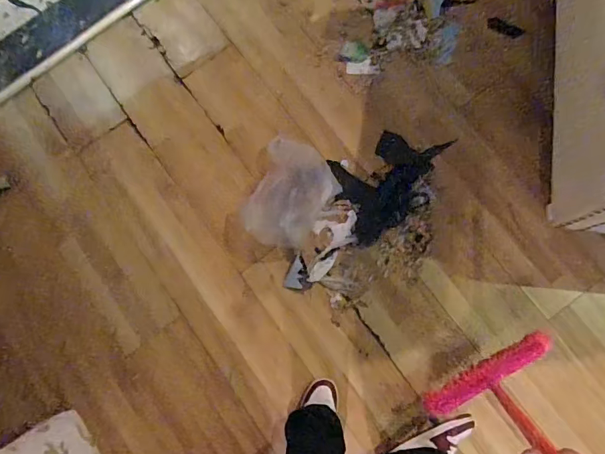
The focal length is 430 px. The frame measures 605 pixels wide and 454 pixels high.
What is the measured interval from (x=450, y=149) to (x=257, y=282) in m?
0.70

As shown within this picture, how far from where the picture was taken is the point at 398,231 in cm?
122.7

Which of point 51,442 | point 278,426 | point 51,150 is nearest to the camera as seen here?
point 51,442

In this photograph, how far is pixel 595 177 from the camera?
35.51 inches

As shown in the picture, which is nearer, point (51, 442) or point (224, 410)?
point (51, 442)

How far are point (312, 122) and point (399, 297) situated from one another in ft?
1.92

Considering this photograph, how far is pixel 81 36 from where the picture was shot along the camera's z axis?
4.738ft

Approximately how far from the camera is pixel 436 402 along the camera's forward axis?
111.9 cm

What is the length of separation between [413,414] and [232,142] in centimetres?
94.1

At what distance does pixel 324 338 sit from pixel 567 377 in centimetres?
66.2

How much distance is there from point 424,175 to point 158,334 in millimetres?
936

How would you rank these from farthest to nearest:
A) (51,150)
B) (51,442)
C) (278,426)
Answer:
(51,150) → (278,426) → (51,442)

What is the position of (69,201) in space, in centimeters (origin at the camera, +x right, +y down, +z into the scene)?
(-73.9, -8.2, 135.9)

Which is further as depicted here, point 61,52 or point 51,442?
point 61,52

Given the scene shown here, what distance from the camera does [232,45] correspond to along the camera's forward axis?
1374mm

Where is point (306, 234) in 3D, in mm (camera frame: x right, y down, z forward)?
(12, 22, 1219)

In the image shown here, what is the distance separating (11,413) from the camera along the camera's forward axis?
114.7 cm

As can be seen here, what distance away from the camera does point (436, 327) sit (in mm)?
1197

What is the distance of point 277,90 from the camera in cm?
134.1

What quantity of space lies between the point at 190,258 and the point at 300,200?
1.298 ft

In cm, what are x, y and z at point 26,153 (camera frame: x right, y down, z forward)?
(-91.0, -24.4, 140.9)

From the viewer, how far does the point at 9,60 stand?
145.4 cm

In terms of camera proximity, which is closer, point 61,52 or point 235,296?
point 235,296
